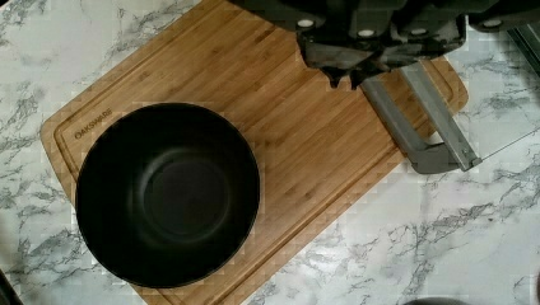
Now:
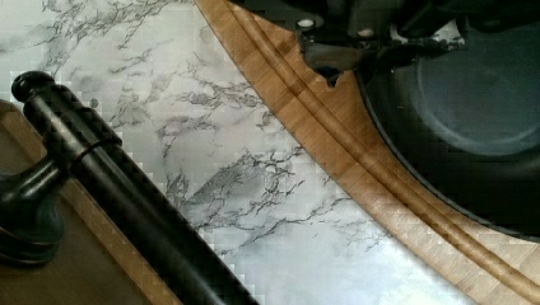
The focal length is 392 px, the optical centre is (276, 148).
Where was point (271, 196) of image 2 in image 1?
[74, 254]
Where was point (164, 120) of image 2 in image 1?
[23, 207]
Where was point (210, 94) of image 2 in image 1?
[50, 194]
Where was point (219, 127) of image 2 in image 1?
[52, 213]
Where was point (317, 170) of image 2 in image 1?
hidden
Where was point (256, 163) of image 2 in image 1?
[69, 235]
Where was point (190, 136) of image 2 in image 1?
[35, 217]
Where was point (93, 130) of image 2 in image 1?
out of view
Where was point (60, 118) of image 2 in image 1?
out of view
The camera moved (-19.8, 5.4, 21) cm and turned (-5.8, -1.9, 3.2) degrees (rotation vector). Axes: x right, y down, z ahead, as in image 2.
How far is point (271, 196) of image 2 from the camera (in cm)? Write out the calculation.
Same point in image 1: (74, 254)
Lens distortion: small
Corrected for the turn = (74, 254) rotated by (5.8, 1.9, -3.2) degrees = (99, 221)
Disparity in x = 99 - 271 = -172 px
Pixels from centre = 99 - 276 = -177 px
Depth = (focal length × move right - pixels from centre × move ahead) / disparity = (392 × (-19.8) - (-177) × 21) / (-172) = (-7761.6 - (-3717)) / (-172) = -4044.6 / (-172) = 23.5 cm
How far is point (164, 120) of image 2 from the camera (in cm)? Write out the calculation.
Same point in image 1: (23, 207)
Lens distortion: small
Corrected for the turn = (23, 207) rotated by (5.8, 1.9, -3.2) degrees = (46, 179)
Disparity in x = 46 - 164 = -118 px
Pixels from centre = 46 - 276 = -230 px
Depth = (focal length × move right - pixels from centre × move ahead) / disparity = (392 × (-19.8) - (-230) × 21) / (-118) = (-7761.6 - (-4830)) / (-118) = -2931.6 / (-118) = 24.8 cm
